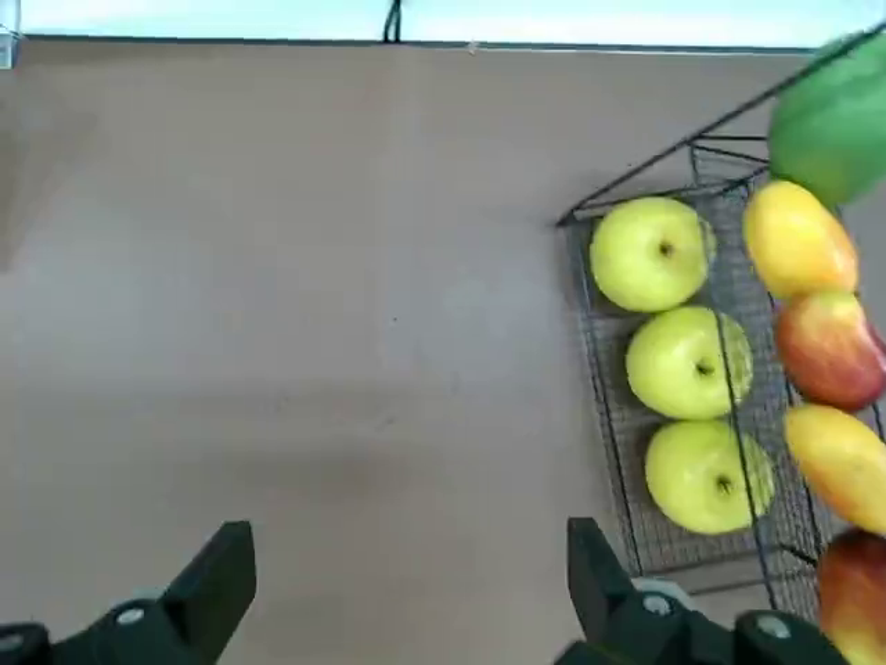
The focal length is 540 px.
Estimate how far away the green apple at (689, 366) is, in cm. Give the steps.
Real size ≈ 10.6 cm
Endpoints: (689, 306), (689, 419)
Apparent size = 419 − 306 = 113 px
Distance from the camera = focal length × real size ÷ apparent size = 540 × 10.6 ÷ 113 = 50.7 cm
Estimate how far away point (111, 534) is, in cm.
58.1
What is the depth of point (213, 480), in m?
0.58
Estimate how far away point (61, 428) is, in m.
0.58
